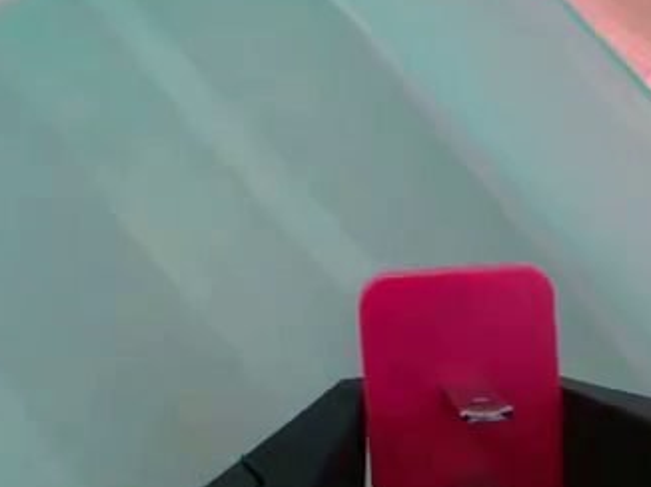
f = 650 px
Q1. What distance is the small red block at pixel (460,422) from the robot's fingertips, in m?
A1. 0.013 m

